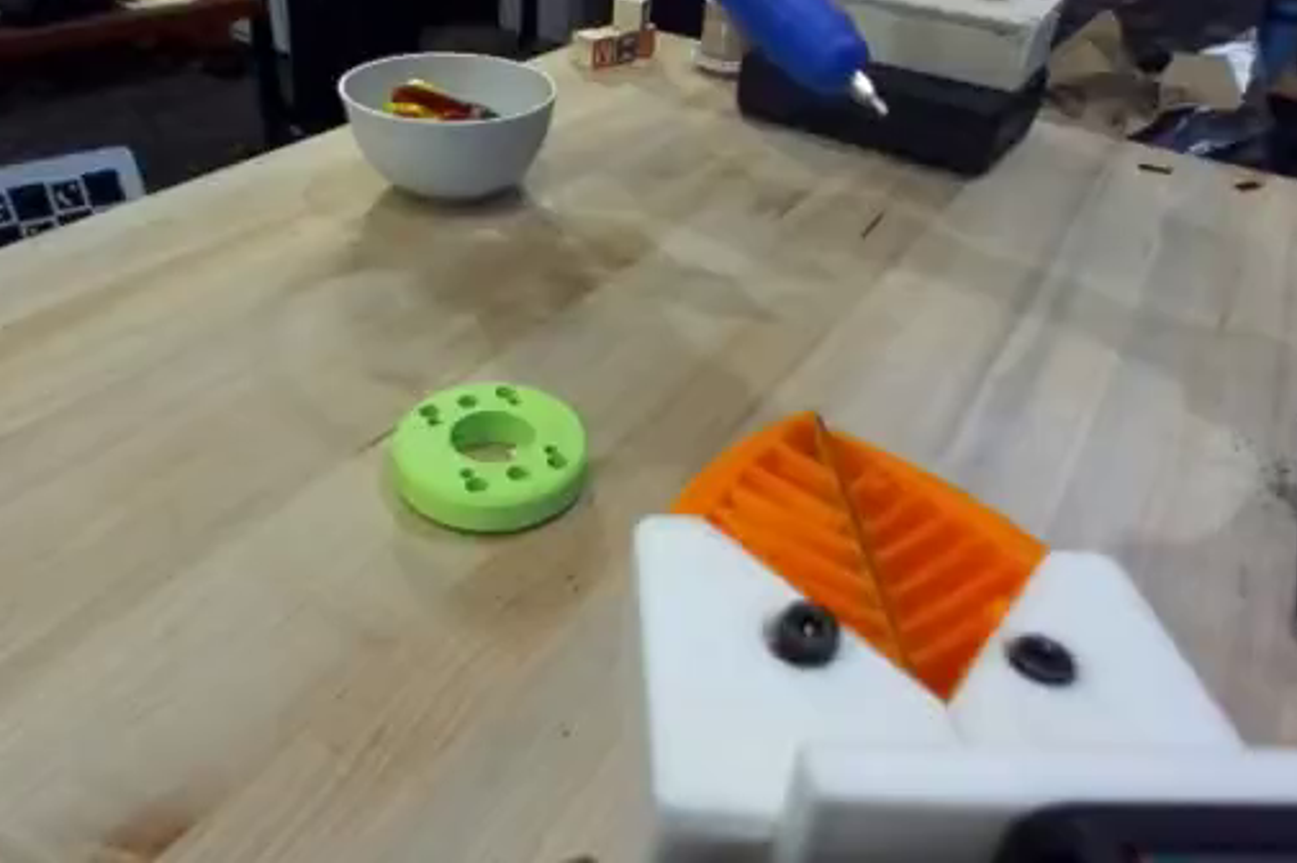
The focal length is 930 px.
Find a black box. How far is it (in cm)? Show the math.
Location: (907, 98)
Opposite edges: (737, 108), (1032, 124)
Span in the image = sqrt((1032 - 737)**2 + (124 - 108)**2) = 295 px
Physical span ~ 25.4 cm
Distance from the camera = focal length * physical span / span in the image = 930 * 25.4 / 295 = 80.1 cm
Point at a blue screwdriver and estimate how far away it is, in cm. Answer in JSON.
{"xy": [784, 21], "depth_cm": 51.0}
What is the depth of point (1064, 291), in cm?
61.6
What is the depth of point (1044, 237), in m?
0.681
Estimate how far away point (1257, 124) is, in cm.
120.8
